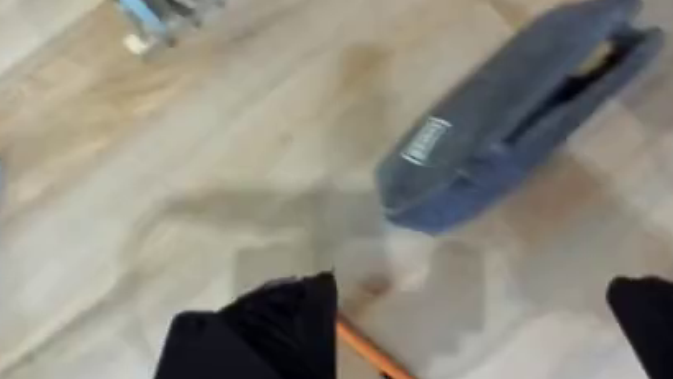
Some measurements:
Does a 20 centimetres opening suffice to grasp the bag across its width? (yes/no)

yes

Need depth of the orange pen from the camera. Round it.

~46 centimetres

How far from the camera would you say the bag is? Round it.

~39 centimetres

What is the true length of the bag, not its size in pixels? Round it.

~23 centimetres

